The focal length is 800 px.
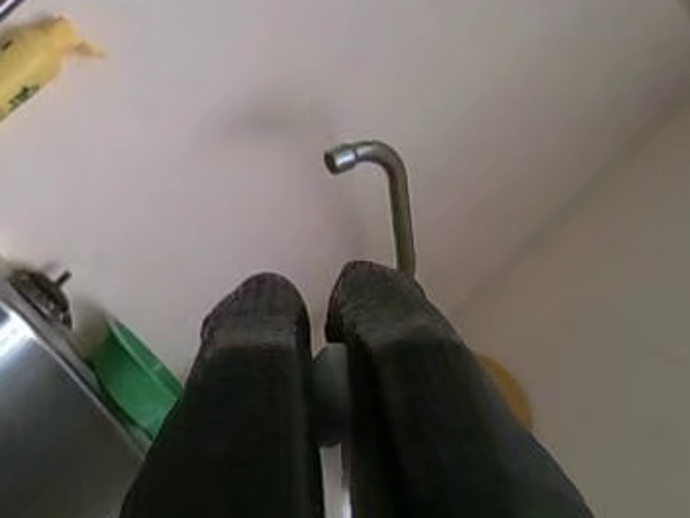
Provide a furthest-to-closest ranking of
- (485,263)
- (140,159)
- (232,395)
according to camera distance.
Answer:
(485,263) > (140,159) > (232,395)

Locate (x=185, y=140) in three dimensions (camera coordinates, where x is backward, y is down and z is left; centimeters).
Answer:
(-74.2, -11.3, 15.3)

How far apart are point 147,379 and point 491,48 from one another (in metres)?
0.512

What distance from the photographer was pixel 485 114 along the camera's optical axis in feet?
2.891

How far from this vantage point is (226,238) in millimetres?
778

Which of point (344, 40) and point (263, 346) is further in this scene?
point (344, 40)

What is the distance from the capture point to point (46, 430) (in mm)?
613

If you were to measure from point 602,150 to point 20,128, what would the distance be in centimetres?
64.1

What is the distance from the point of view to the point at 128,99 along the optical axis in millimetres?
711

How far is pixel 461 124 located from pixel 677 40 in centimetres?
29.5

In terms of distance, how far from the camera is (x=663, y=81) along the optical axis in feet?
3.167

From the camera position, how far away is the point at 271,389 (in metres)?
0.067

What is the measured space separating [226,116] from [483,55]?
0.297 meters

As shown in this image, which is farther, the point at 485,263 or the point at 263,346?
the point at 485,263

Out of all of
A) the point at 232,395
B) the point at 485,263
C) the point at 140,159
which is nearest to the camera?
the point at 232,395

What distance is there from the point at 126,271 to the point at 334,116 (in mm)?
263

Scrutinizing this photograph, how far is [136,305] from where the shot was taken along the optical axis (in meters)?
0.756

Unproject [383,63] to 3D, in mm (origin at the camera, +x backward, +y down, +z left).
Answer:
(-829, -202, -38)

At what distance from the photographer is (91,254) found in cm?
72.9

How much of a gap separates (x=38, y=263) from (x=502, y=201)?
502 mm

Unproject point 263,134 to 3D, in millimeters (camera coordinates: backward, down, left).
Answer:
(-779, -123, 82)

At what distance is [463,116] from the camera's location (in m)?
0.872
